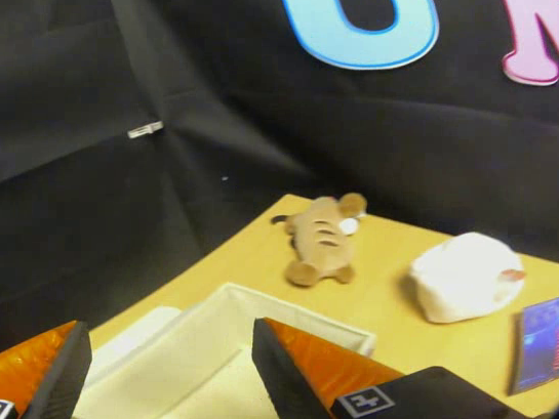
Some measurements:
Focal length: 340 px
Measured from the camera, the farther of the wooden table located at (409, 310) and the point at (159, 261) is the point at (159, 261).
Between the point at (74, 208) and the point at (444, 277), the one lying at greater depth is the point at (74, 208).
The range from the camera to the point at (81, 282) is 806 millimeters.
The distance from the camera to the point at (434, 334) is 444 millimeters.
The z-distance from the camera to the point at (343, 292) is 560 millimeters.
